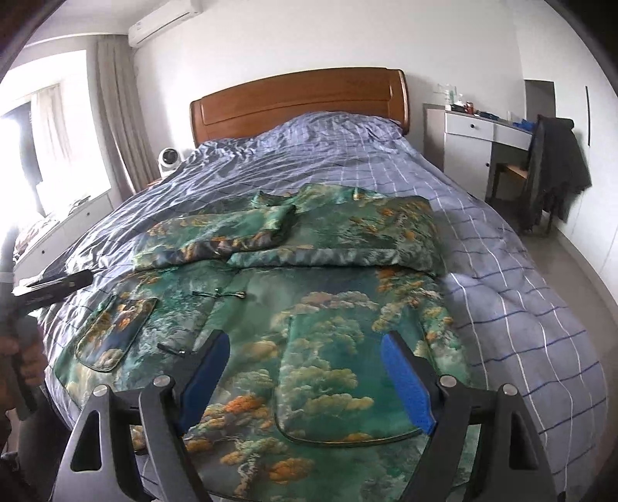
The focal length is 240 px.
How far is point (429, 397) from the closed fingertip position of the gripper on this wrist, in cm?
7.8

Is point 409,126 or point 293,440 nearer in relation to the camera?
point 293,440

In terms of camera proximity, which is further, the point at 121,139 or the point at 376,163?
the point at 121,139

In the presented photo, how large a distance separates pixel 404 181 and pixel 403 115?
135.3cm

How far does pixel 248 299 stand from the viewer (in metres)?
0.27

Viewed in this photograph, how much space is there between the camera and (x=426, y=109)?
1436 mm

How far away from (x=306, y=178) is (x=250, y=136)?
1343 millimetres

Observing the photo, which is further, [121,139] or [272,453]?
[121,139]

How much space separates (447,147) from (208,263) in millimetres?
1692

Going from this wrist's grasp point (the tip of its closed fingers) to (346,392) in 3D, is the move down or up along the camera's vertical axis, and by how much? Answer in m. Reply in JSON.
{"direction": "down", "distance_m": 0.063}

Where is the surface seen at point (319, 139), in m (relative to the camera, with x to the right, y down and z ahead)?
(0.098, -0.772, 1.291)

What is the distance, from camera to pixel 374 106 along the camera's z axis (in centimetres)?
146.6

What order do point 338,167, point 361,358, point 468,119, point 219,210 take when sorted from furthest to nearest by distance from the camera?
point 468,119, point 338,167, point 219,210, point 361,358

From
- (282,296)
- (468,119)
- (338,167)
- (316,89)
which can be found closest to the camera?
(282,296)

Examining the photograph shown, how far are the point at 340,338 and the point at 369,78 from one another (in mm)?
1964

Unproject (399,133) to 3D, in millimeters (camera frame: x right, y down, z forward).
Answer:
(558, -774, 1137)

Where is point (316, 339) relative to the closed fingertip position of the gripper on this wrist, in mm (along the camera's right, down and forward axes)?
(11, 31, 79)

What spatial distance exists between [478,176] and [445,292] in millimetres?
1713

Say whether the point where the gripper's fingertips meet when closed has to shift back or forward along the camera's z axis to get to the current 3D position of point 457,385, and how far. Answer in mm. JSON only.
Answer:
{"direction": "back", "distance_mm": 63}

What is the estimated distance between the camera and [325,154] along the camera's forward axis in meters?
1.08

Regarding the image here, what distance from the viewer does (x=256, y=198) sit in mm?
550

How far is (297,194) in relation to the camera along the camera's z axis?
0.56 metres

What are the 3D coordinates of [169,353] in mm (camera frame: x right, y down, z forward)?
(-147, 96, 215)

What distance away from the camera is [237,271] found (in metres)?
0.34

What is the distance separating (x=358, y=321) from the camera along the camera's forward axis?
218mm

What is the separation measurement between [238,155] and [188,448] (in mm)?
1557

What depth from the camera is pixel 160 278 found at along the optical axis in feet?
1.12
